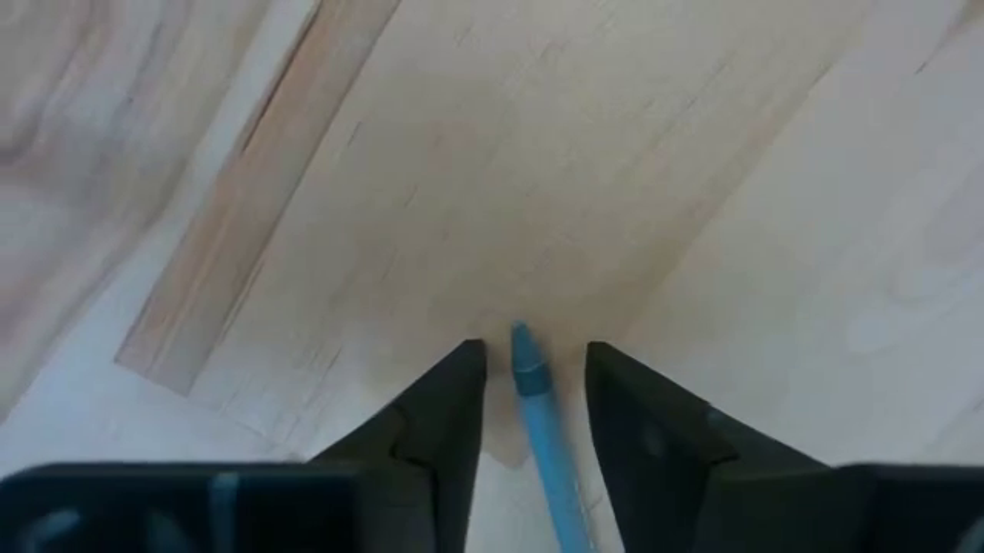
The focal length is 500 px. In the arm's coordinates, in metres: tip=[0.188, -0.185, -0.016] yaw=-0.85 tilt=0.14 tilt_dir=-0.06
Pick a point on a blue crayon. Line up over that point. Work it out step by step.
Blue crayon: pixel (537, 415)
Going straight down, the gripper lands at: (541, 367)
Error right in the picture ≈ -0.001 m
Error up in the picture ≈ -0.010 m
Picture right, in the arm's axes = (cos(yaw), sin(yaw)) = (cos(-0.85), sin(-0.85)) = (0.660, -0.751)
Picture up, in the arm's axes = (-sin(yaw), cos(yaw)) = (0.751, 0.660)
Move = error right * picture right + error up * picture up = -0.001 * (0.660, -0.751) + (-0.010) * (0.751, 0.660) = (-0.008, -0.006) m
Target = tip + move = (0.188, -0.185) + (-0.008, -0.006) = (0.180, -0.191) m
Distance to move = sqrt((-0.008)^2 + (-0.006)^2) = 0.010 m
Already lined up (within 0.02 m)? 0.010 < 0.02, so yes
